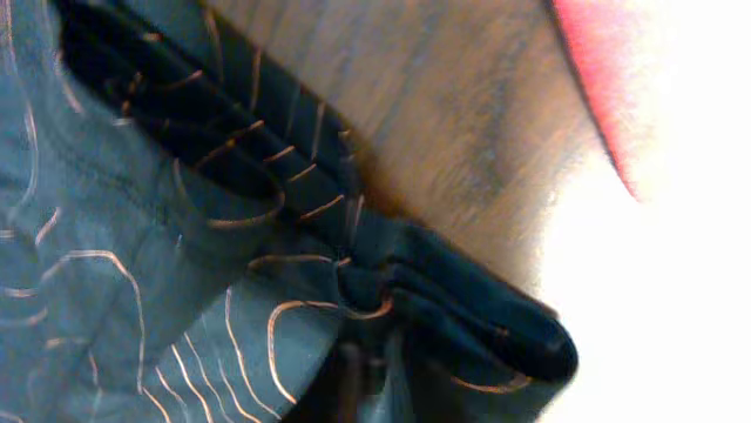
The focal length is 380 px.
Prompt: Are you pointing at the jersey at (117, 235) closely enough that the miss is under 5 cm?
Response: no

